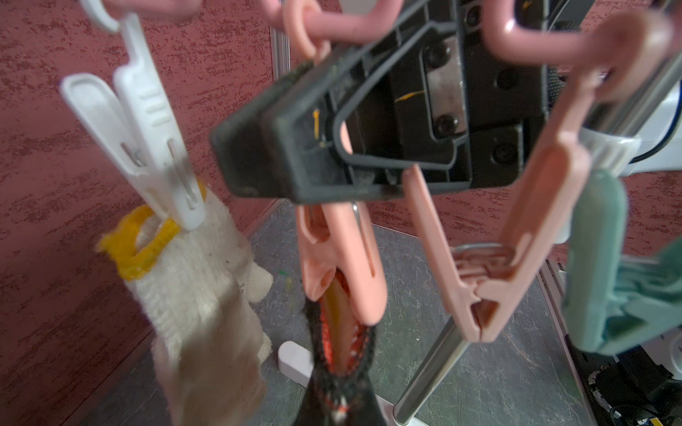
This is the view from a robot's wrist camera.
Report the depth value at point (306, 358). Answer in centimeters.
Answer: The depth is 37.4 cm.
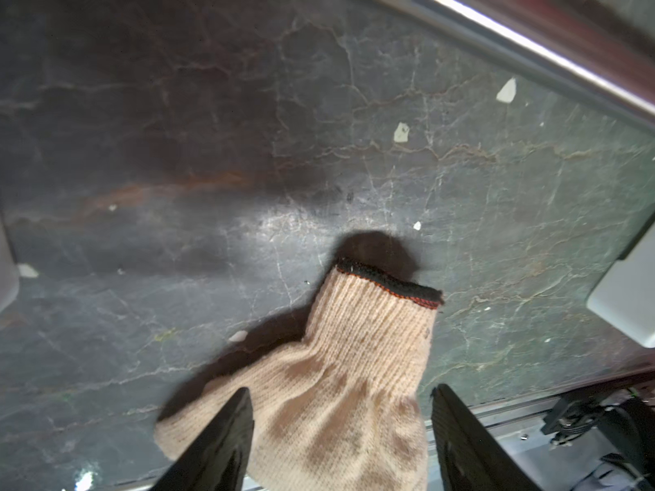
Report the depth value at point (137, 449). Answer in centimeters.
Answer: The depth is 16.4 cm.
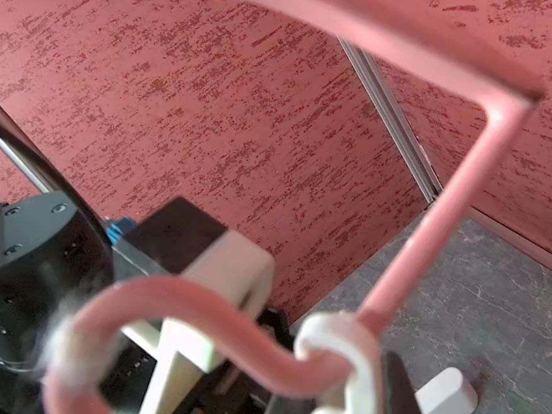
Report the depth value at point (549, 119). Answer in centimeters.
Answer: The depth is 40.5 cm.
